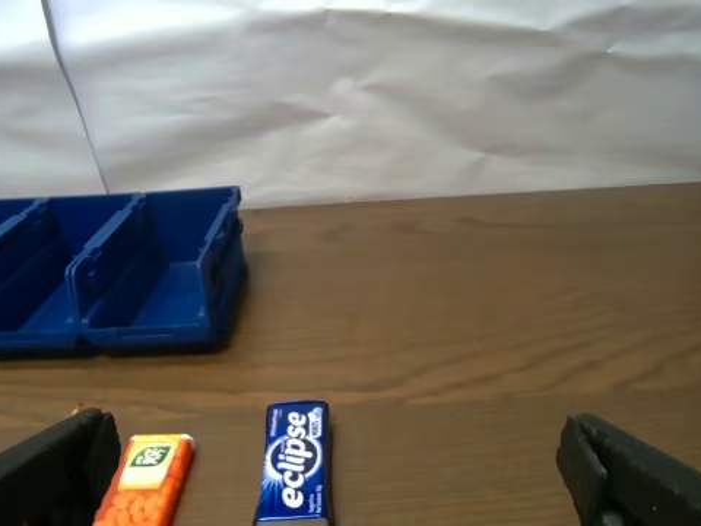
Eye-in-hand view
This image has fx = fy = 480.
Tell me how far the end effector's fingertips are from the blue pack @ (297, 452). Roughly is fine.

0.18 m.

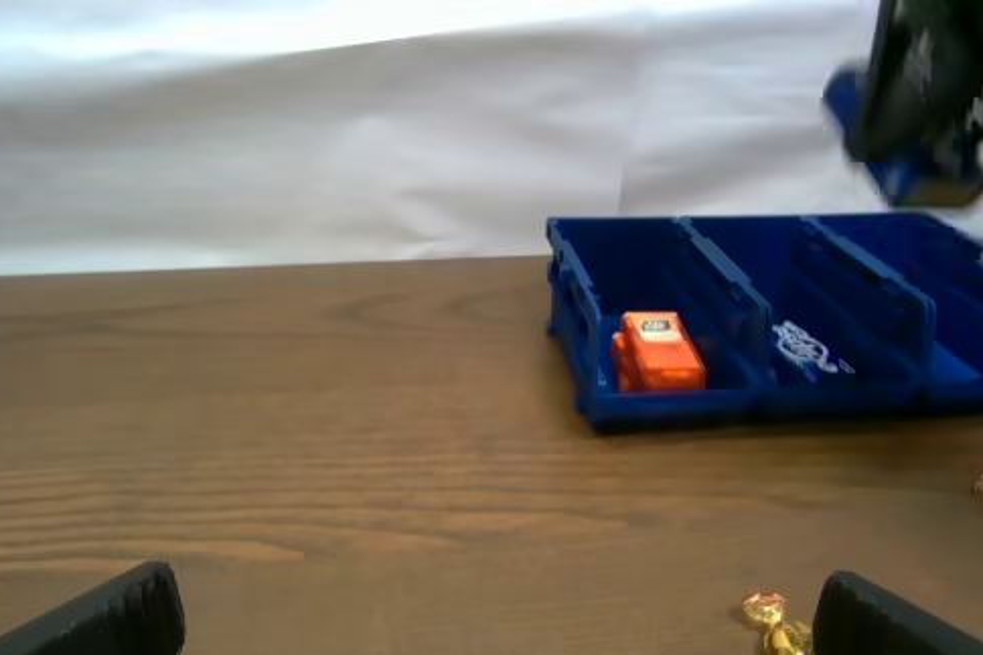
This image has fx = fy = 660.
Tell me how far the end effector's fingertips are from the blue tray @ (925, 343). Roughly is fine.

0.39 m.

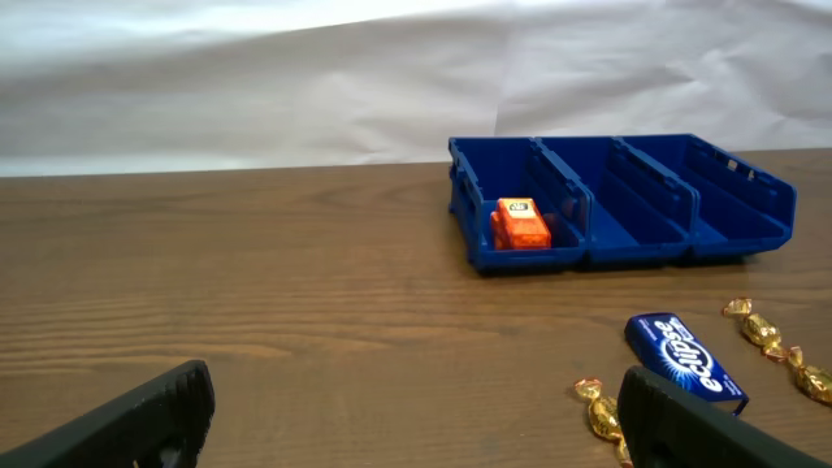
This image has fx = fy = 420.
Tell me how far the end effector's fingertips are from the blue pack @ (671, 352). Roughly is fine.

0.27 m.

